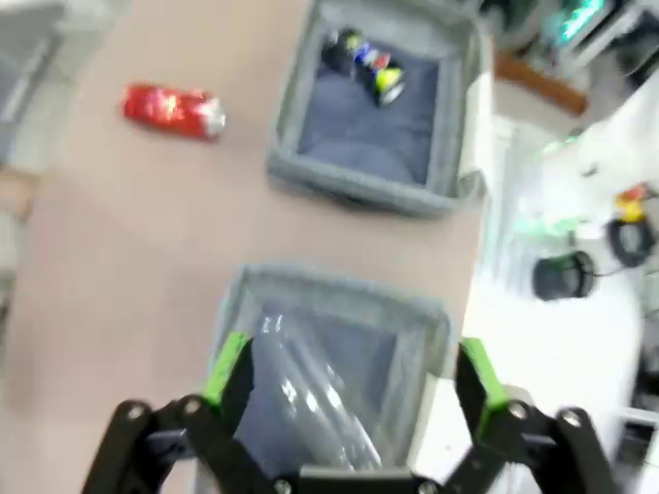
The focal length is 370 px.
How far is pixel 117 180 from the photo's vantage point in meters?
0.414

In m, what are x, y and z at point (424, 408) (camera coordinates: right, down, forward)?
(0.096, 0.156, 0.345)

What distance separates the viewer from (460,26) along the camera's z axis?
1.355ft

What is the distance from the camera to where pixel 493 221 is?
2.019 ft

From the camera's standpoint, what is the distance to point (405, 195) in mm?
356

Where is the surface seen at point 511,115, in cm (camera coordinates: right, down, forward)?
(80.6, -60.6, 144.7)

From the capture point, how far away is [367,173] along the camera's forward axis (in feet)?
1.437

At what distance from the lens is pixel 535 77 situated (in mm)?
1419

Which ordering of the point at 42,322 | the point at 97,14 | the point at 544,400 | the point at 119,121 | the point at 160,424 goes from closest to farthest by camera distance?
1. the point at 160,424
2. the point at 42,322
3. the point at 119,121
4. the point at 544,400
5. the point at 97,14

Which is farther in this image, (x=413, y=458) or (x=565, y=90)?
(x=565, y=90)

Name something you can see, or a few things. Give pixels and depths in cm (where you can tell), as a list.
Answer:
- red can (172, 110): 38.9 cm
- basket (372, 175)
- printed can (361, 61): 42.1 cm

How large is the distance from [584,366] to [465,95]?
56.0 cm

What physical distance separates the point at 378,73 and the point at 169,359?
416 mm

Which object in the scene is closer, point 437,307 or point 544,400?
point 437,307

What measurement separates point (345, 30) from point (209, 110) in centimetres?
20.1

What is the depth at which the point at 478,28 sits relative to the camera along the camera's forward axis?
1.295 ft

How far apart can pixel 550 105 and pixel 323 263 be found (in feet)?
5.497

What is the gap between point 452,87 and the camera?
453mm
